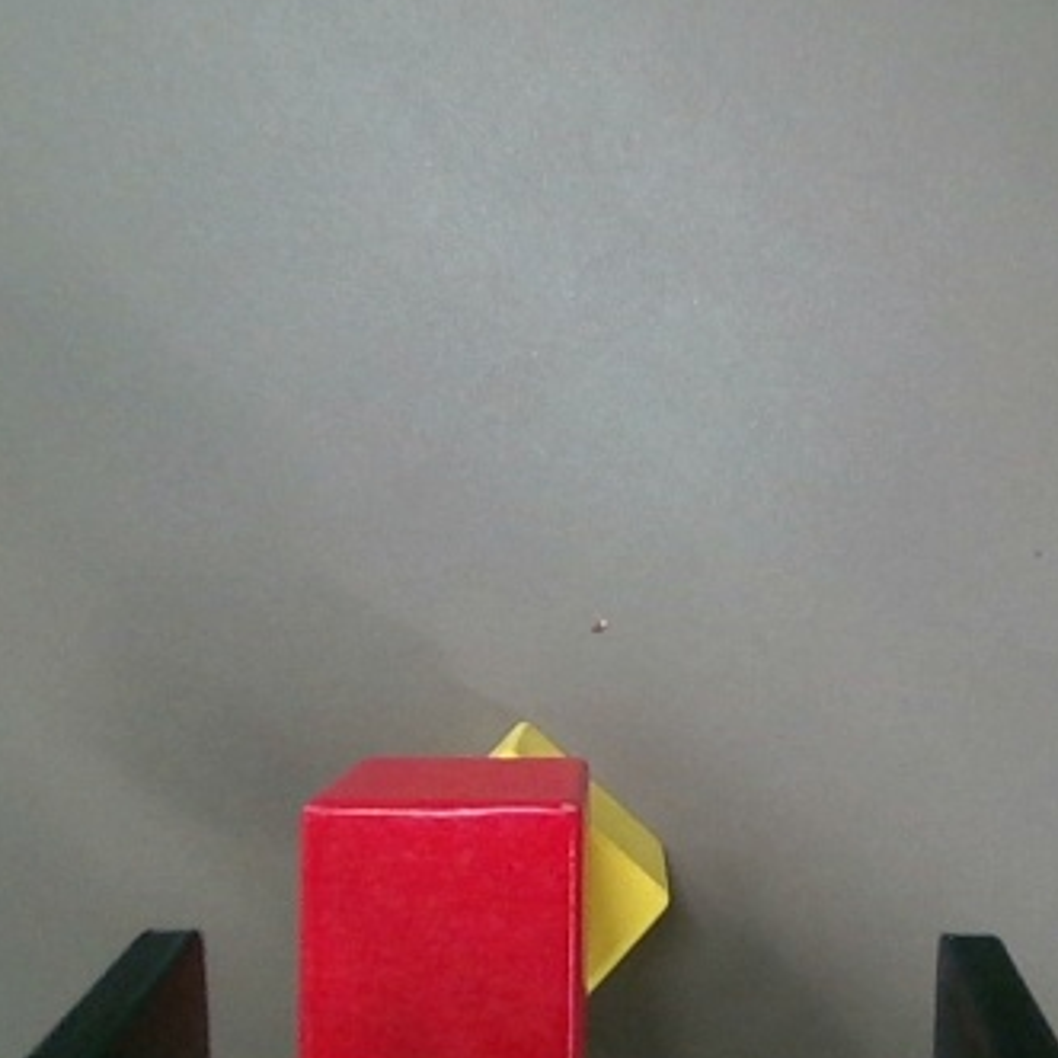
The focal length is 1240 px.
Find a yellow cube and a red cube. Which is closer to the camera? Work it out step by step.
Yellow cube: pixel (631, 871), depth ≈ 26.7 cm
Red cube: pixel (442, 922), depth ≈ 21.3 cm
Depths: 21.3 < 26.7
Closer: red cube
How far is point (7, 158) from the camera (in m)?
0.318
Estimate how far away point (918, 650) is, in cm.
32.1
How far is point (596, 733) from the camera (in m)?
0.318
